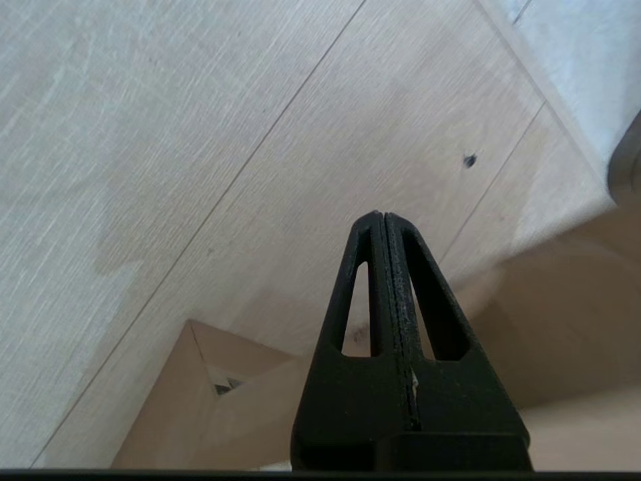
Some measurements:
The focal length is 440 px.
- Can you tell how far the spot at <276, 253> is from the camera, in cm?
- Looking through the camera, the spot at <276, 253> is about 35.6 centimetres away.
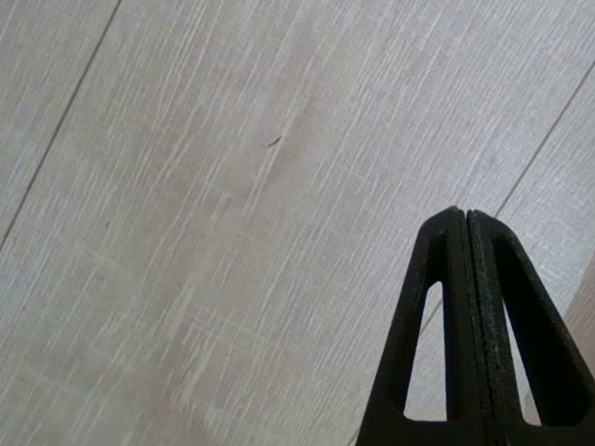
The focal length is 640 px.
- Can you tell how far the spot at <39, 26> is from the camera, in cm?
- Looking through the camera, the spot at <39, 26> is about 31.5 centimetres away.
